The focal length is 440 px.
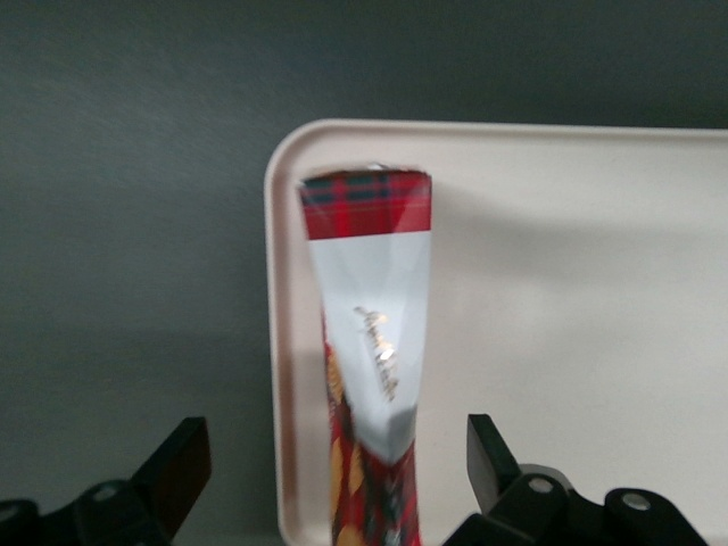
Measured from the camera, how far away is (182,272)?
0.24 m

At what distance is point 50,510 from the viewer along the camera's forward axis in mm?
273

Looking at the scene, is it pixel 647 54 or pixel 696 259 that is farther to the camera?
pixel 696 259

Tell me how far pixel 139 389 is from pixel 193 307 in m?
0.06

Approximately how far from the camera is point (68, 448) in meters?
0.26

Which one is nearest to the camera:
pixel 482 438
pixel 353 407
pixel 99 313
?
pixel 482 438

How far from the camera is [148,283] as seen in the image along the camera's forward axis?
0.793 feet

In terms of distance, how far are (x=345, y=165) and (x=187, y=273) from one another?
105 mm

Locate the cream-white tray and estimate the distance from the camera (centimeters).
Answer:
(569, 284), 25.2 centimeters

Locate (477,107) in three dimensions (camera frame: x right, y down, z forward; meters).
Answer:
(0.057, -0.089, 0.228)

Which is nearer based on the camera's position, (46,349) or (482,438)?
(482,438)

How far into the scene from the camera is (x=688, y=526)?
0.09 metres

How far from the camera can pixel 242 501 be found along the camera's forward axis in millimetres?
279

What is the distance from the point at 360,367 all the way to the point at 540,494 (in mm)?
69

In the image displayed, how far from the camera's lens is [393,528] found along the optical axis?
6.33 inches

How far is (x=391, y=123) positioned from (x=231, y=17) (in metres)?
0.09

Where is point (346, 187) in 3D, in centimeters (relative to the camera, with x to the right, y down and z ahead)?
(-0.7, -2.9, 14.0)

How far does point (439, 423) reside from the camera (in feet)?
0.88

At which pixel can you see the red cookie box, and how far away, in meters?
(370, 330), 0.147 meters
